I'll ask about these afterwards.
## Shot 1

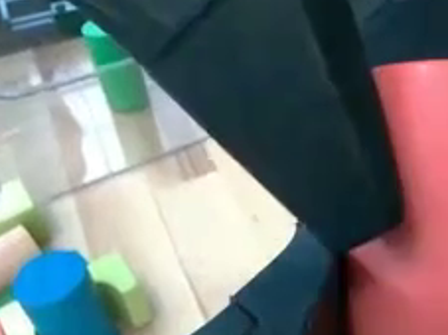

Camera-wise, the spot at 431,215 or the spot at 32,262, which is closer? the spot at 431,215
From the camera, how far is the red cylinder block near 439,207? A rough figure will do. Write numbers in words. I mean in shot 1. eight centimetres
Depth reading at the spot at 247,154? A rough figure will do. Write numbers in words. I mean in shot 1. nine centimetres
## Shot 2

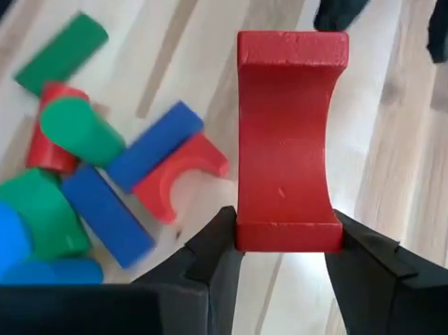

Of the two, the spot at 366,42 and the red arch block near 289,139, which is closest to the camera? the red arch block near 289,139
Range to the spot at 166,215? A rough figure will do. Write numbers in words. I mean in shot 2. twenty centimetres
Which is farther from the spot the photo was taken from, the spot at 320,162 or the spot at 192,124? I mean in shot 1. the spot at 192,124
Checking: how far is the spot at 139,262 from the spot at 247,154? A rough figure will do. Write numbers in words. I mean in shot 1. thirty centimetres
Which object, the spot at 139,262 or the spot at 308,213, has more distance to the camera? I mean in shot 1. the spot at 139,262
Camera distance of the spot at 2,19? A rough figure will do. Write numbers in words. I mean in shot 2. twenty-seven centimetres
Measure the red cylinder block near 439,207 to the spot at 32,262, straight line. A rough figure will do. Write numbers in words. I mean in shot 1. twenty-six centimetres
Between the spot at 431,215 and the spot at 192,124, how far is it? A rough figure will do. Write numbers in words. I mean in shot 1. thirty-nine centimetres
